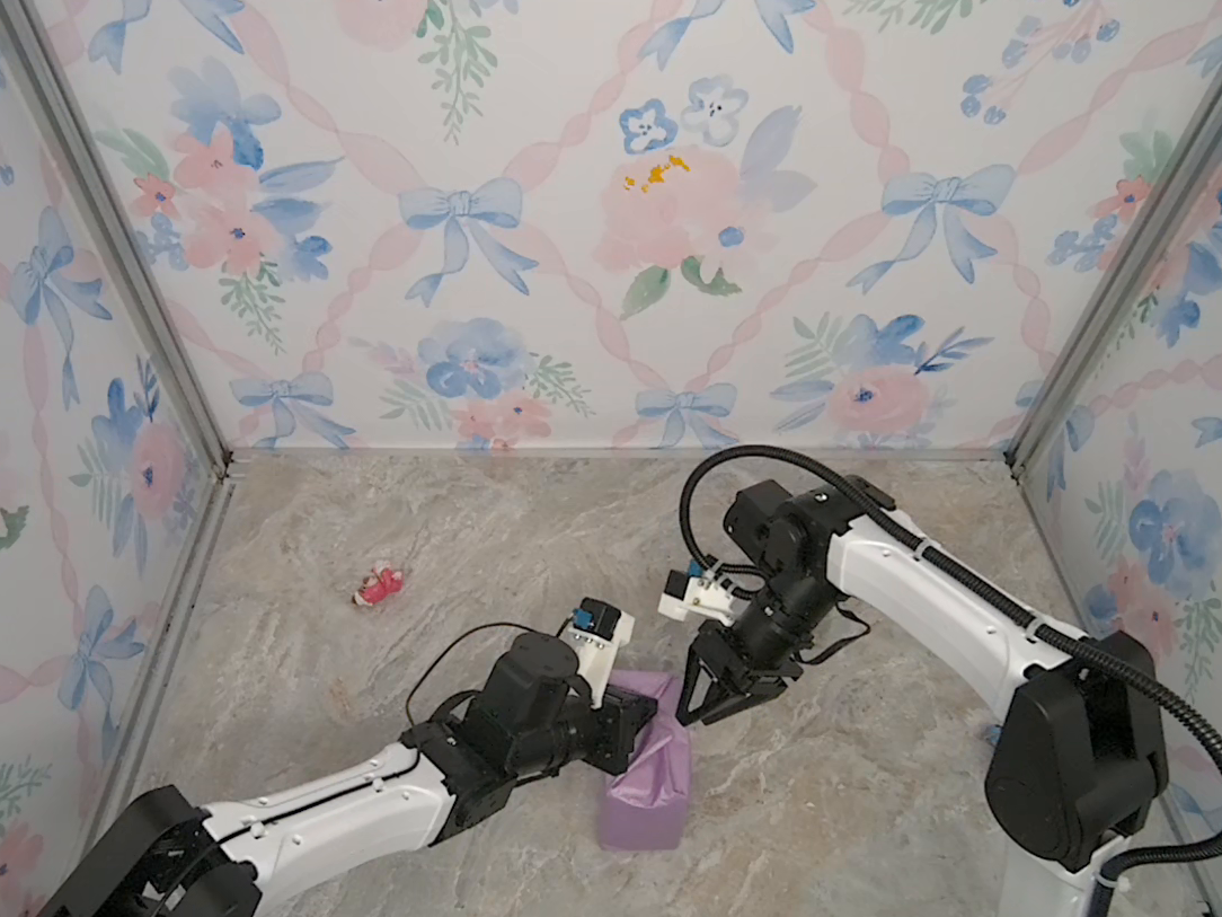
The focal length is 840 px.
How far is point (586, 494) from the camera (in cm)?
120.8
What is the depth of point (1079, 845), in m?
0.514
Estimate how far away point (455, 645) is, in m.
0.743
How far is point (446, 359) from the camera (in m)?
1.161
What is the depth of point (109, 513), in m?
1.007
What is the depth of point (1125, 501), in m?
1.068
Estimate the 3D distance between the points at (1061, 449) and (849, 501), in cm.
74.9
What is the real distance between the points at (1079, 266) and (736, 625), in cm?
70.5
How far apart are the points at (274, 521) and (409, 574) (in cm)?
21.7
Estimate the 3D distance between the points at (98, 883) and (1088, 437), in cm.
122.6
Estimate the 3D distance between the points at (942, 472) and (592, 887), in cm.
79.9
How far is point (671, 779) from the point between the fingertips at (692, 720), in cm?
6.5
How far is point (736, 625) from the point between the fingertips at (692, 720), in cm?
11.1
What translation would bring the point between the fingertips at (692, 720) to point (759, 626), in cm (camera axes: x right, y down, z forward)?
4.9, -9.8, -7.1
